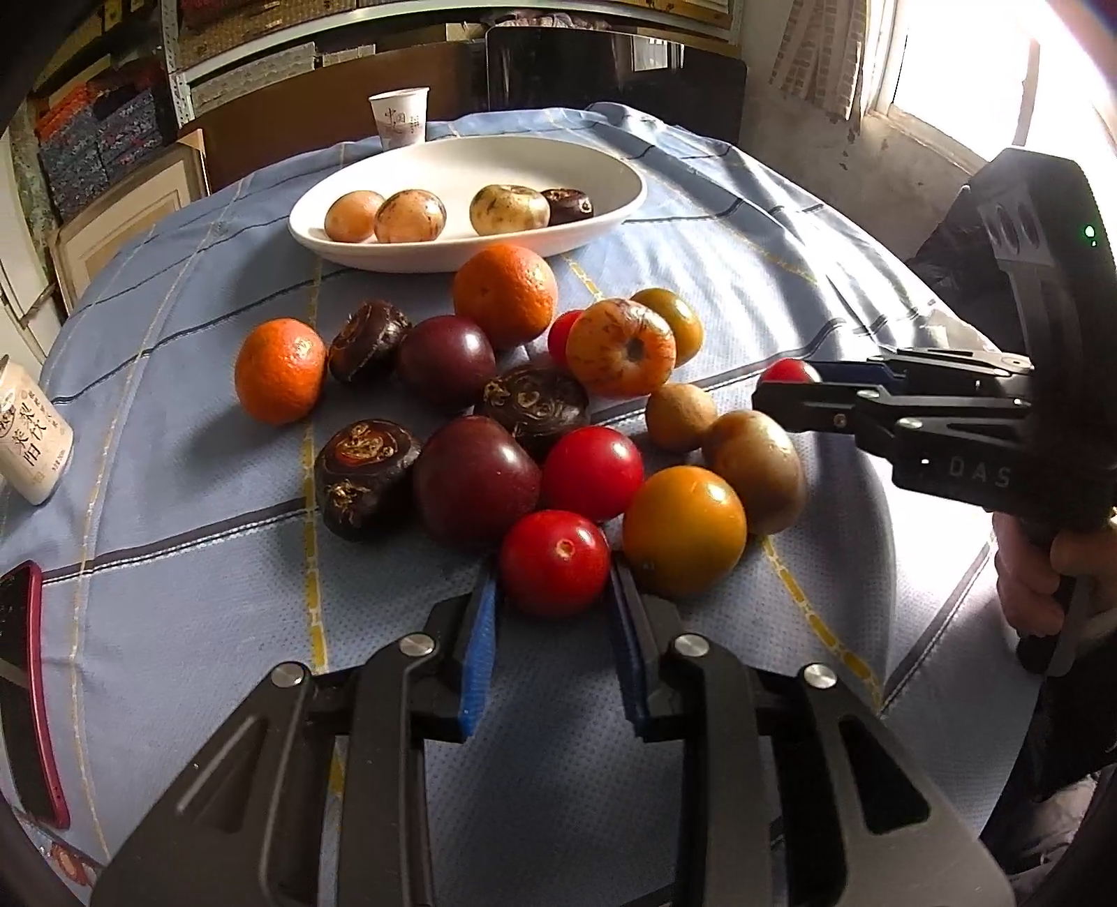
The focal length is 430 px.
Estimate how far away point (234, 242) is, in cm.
28.1
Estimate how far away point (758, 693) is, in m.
0.07
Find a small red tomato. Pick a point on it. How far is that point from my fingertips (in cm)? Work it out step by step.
Where the fingertips would meet: pixel (551, 571), depth ~ 13.1 cm
Small red tomato: pixel (555, 559), depth ~ 10.4 cm
Forward = object depth - fingertip depth = 10.4 - 13.1 = -2.7 cm
Right of the fingertips ~ 0.1 cm
Down from the fingertips ~ -1.0 cm
Distance = sqrt(forward**2 + right**2 + down**2) = sqrt((-2.7)**2 + 0.1**2 + (-1.0)**2) = 2.9 cm
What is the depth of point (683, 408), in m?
0.15
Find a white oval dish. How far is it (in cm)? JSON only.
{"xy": [461, 167], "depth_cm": 32.9}
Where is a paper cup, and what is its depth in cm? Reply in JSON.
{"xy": [399, 118], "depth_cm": 36.0}
